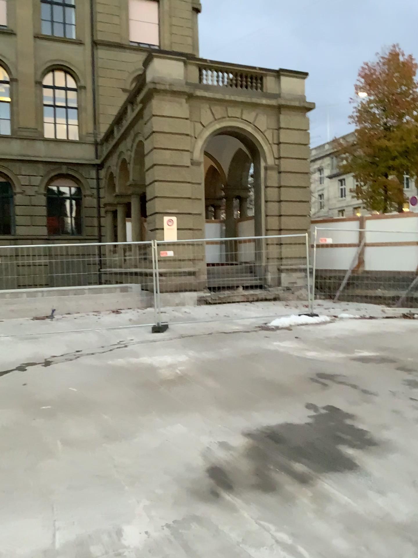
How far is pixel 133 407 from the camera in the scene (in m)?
4.77

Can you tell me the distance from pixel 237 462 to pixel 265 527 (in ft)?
2.73

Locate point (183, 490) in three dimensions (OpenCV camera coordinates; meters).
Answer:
(-0.17, 1.43, 3.04)

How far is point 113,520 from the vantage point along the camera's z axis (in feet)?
8.93

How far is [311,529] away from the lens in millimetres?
2557

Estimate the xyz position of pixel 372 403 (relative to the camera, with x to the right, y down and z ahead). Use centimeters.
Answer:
(163, 129, 459)

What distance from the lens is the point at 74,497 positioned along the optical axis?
302 cm

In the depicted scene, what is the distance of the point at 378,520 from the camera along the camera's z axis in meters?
2.61

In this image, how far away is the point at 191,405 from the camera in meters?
4.77

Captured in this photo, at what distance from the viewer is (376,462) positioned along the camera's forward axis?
10.9 ft

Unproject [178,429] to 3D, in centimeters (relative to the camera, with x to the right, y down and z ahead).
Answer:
(-26, 140, 413)

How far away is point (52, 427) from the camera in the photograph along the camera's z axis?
430 cm

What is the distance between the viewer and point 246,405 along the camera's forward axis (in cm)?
471

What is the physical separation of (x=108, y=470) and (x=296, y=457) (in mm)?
1383
